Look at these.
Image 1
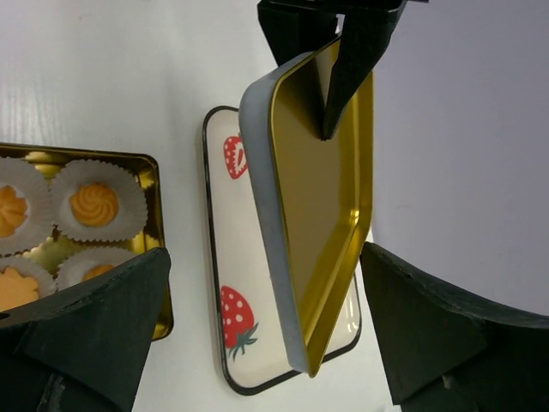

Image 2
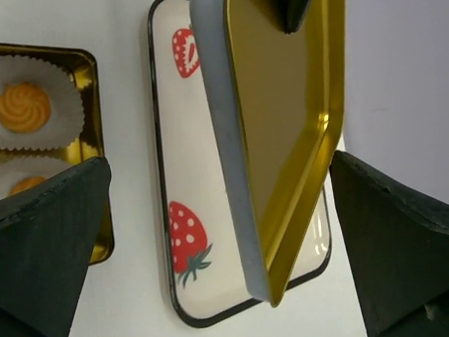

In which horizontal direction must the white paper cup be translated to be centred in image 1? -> right
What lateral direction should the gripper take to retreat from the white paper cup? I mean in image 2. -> right
